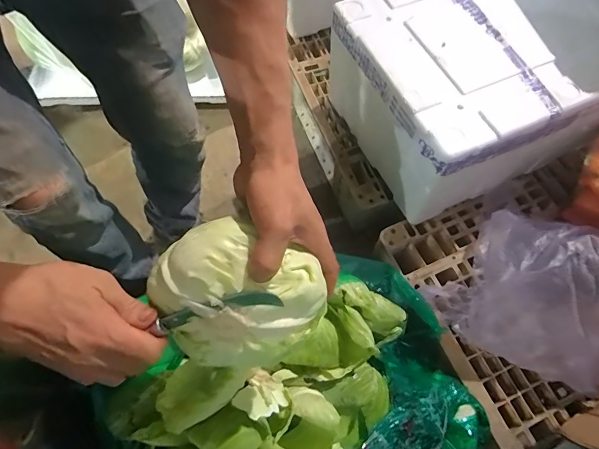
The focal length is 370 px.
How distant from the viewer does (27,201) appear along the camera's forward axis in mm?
474

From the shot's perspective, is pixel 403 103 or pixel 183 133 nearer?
pixel 183 133

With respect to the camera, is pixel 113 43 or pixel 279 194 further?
pixel 113 43

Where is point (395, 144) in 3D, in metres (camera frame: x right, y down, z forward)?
(0.188, -0.156, 0.723)

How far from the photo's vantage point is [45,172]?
0.48m

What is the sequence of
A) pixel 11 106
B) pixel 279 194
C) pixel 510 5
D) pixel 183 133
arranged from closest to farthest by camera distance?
pixel 279 194, pixel 11 106, pixel 183 133, pixel 510 5

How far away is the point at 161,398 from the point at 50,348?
208 millimetres

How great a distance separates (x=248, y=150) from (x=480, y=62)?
546 millimetres

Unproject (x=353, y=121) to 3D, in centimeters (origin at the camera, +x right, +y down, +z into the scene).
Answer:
(13.0, -24.6, 88.6)

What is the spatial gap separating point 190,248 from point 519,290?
1.896 ft

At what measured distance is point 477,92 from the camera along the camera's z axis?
2.084 feet

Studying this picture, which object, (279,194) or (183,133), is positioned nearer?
(279,194)

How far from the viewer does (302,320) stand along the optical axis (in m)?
0.37

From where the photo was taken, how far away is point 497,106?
24.50 inches

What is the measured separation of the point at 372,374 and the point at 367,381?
0.051 feet

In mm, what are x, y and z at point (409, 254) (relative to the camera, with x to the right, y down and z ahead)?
(238, 66, 792)

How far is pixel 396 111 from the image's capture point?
2.195ft

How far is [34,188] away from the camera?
0.47 m

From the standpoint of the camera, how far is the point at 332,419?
0.51m

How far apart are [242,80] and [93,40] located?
11.36 inches

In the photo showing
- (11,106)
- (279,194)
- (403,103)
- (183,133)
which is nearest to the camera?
(279,194)

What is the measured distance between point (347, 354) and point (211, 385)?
22.5cm

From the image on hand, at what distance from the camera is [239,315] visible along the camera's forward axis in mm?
345
